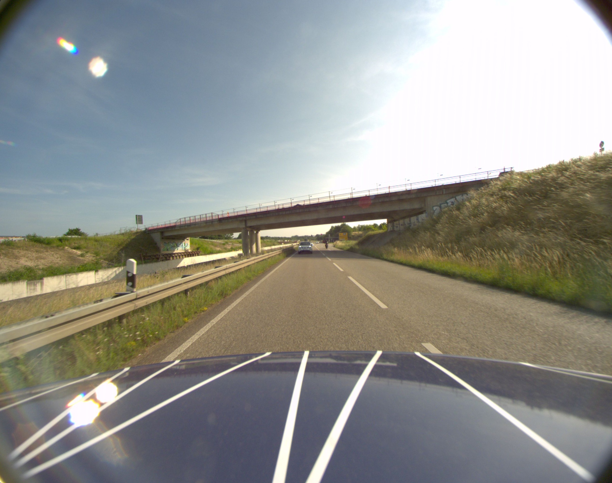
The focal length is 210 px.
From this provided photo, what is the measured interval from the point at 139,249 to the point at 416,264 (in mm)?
62582

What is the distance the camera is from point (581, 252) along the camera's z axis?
24.4ft

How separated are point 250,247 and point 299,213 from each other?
1413cm

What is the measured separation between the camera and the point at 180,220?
5107 cm

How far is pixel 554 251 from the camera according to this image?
805cm

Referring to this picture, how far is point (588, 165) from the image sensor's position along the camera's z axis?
1179cm

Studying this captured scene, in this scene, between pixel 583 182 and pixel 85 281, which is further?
pixel 85 281

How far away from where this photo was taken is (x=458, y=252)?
12.9 m

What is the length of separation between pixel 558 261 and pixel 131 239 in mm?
72057

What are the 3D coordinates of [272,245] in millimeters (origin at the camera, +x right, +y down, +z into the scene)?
(-3835, 167, 24046)

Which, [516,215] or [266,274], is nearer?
[266,274]

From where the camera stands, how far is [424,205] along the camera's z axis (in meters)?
26.0

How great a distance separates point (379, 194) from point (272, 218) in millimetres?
18899

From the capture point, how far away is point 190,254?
68.2 metres

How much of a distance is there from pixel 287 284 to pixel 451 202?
725 inches

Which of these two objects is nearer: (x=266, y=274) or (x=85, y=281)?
(x=266, y=274)

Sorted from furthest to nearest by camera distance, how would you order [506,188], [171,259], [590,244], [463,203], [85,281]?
[171,259]
[85,281]
[463,203]
[506,188]
[590,244]

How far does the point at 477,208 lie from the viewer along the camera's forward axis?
1687 centimetres

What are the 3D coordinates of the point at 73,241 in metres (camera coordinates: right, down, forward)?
(-49.86, -0.49, 45.76)

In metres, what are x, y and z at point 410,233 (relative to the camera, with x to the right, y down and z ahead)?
(11.21, -1.11, 23.31)

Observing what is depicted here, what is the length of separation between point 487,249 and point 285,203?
2800 centimetres

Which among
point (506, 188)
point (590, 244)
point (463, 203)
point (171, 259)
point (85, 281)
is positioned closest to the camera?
point (590, 244)

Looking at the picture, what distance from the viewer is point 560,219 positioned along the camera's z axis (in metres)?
9.62
